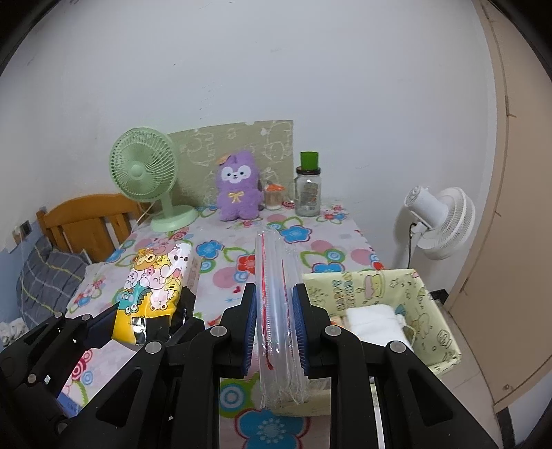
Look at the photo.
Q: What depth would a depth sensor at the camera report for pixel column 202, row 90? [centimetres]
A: 55.0 cm
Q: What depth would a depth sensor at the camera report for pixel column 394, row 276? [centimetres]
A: 25.4 cm
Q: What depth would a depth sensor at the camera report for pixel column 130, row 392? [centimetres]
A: 4.4 cm
